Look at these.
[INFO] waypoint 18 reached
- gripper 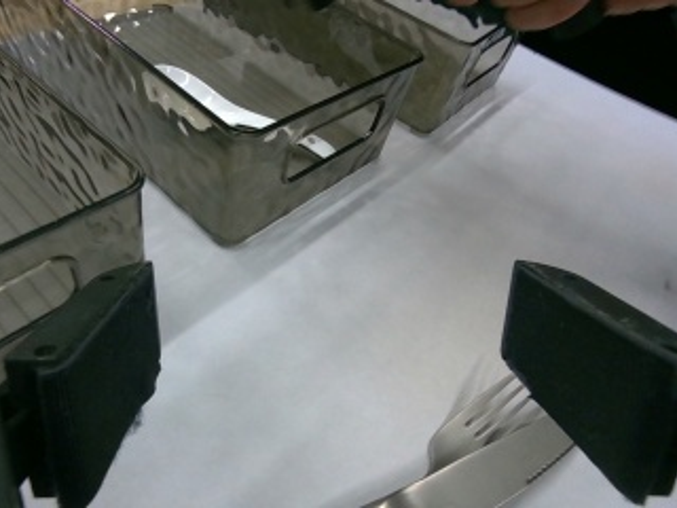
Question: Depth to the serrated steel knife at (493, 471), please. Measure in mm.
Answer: 193

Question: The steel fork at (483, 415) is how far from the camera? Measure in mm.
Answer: 224

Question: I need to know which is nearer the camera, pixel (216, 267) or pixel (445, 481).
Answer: pixel (445, 481)

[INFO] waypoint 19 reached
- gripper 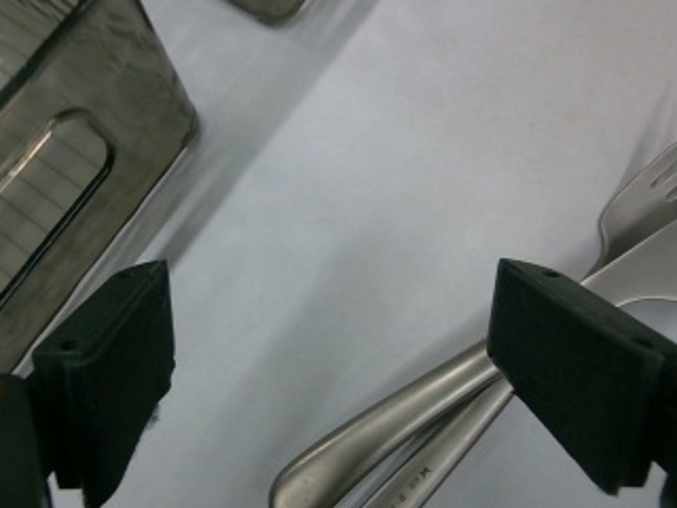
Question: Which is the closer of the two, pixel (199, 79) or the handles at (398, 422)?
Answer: handles at (398, 422)

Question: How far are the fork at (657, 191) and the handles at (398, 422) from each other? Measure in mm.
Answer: 118

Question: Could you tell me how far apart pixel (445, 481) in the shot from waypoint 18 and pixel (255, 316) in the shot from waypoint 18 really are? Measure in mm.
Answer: 110

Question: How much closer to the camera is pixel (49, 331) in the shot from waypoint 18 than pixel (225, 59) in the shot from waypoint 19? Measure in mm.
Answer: 114

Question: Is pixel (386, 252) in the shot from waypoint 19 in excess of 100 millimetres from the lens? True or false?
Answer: True

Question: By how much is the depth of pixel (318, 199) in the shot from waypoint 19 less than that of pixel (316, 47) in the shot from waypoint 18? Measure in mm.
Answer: 160

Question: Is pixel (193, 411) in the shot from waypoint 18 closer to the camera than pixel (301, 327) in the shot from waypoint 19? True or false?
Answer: False

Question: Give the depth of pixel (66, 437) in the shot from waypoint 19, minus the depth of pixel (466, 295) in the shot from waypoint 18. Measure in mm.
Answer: -210

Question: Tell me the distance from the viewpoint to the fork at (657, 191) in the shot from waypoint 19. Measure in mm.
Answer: 166

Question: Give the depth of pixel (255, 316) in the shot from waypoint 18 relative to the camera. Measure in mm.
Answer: 225

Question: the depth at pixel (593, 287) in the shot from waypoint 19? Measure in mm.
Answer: 150

